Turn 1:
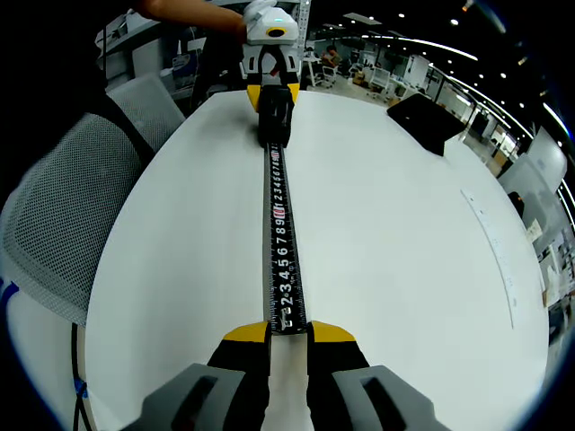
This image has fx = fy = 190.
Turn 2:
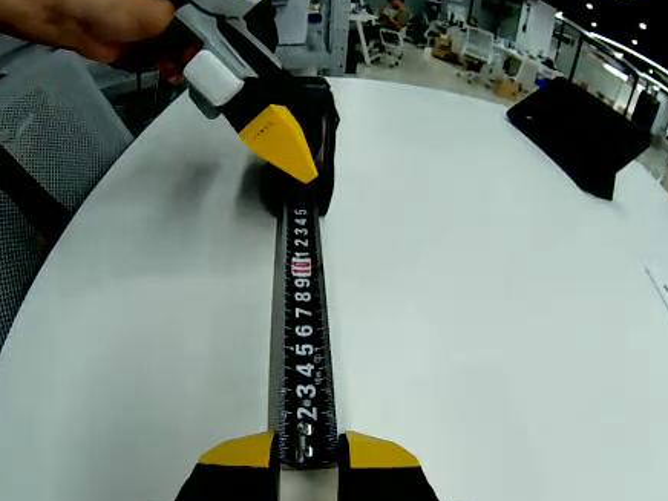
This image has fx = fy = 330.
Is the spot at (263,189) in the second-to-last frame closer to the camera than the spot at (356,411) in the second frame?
No.
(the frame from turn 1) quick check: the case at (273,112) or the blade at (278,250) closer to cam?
The blade.
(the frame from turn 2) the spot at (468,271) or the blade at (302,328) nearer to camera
The blade at (302,328).
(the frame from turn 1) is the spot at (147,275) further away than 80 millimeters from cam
Yes.
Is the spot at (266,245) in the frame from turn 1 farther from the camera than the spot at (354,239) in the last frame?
No.
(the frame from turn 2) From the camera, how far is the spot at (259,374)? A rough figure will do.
Roughly 137 millimeters.
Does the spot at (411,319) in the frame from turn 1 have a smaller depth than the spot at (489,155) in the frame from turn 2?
Yes.
